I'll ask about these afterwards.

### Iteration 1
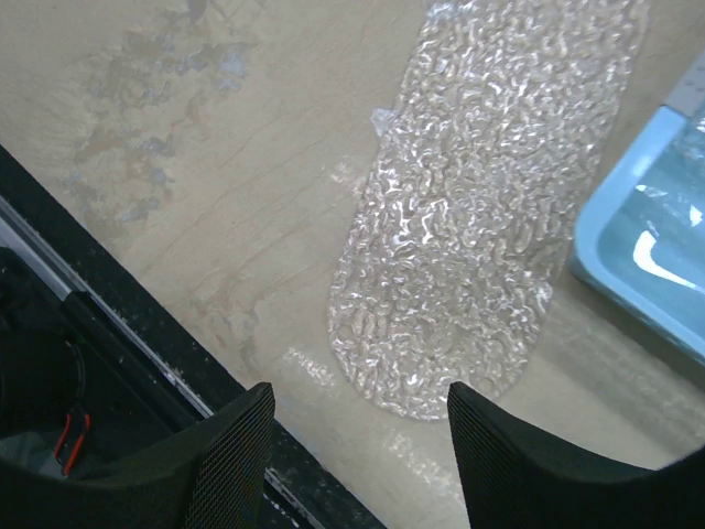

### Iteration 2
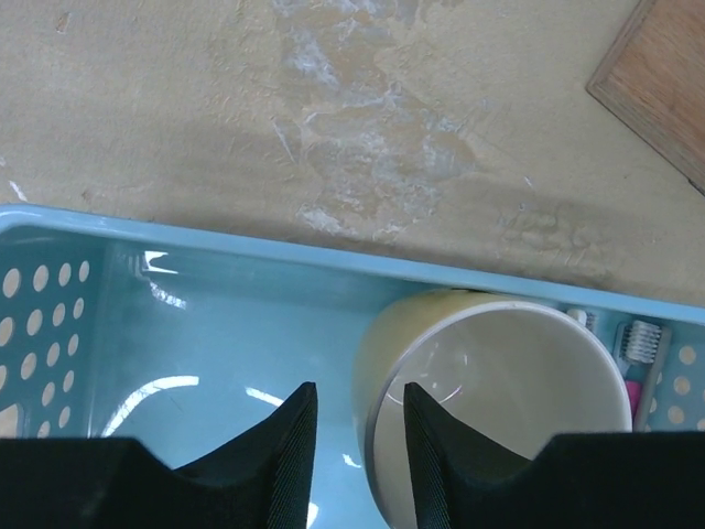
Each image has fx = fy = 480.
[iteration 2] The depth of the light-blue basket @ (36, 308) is 6 inches.
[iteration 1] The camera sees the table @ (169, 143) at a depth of 13 inches.

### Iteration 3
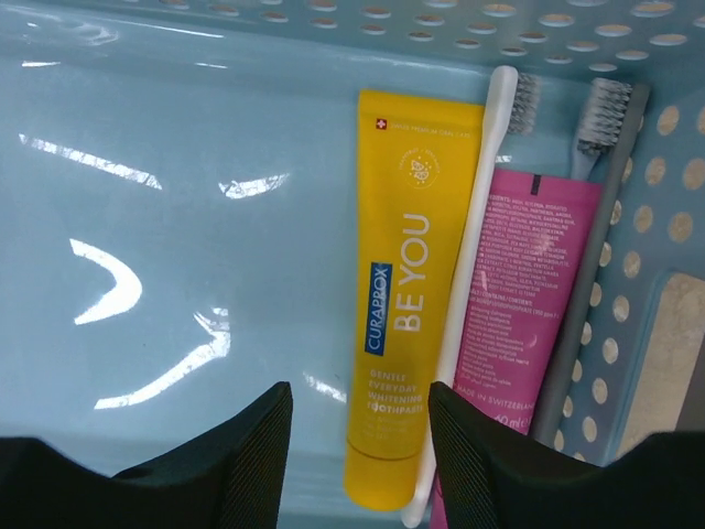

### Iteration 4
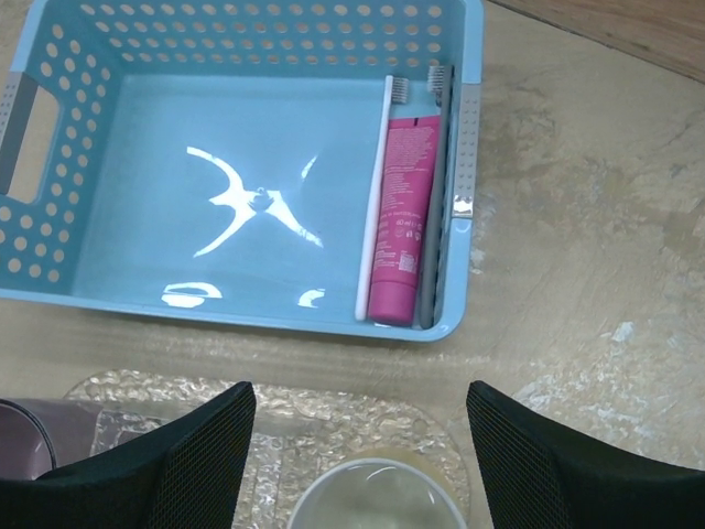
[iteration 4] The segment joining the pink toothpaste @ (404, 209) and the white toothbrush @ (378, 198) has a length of 1 inch.

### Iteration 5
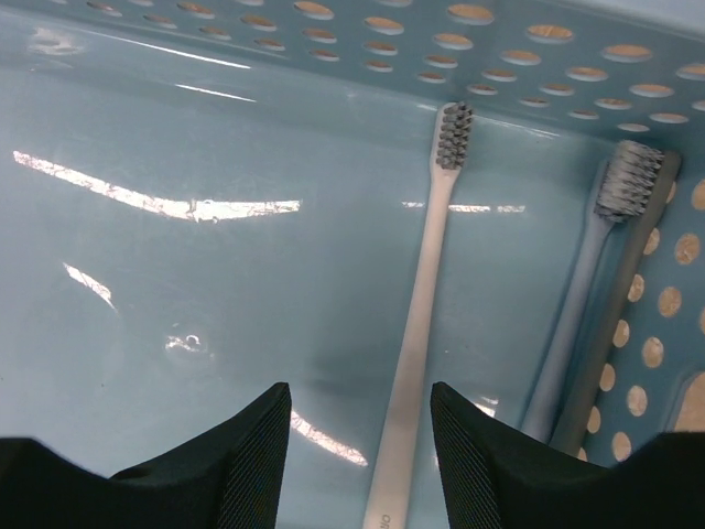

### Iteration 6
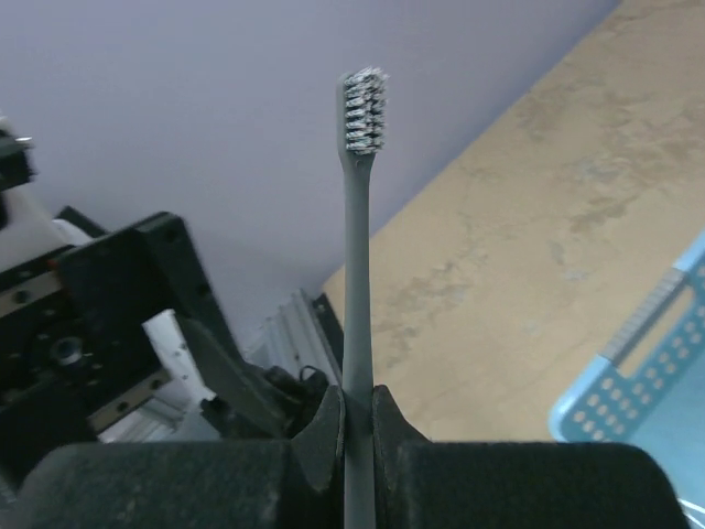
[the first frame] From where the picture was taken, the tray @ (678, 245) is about 9 inches away.
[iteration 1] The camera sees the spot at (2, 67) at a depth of 14 inches.
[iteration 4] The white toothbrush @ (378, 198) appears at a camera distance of 13 inches.
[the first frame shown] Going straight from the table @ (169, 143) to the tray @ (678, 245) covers 12 inches.
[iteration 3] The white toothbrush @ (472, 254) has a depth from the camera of 7 inches.
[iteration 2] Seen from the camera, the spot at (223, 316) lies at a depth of 9 inches.
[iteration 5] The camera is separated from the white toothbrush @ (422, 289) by 6 inches.
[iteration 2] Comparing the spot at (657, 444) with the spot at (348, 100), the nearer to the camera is the spot at (657, 444).
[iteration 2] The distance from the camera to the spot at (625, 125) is 10 inches.
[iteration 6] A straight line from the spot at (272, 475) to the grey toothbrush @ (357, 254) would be 4 inches long.
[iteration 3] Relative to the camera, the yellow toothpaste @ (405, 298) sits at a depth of 6 inches.
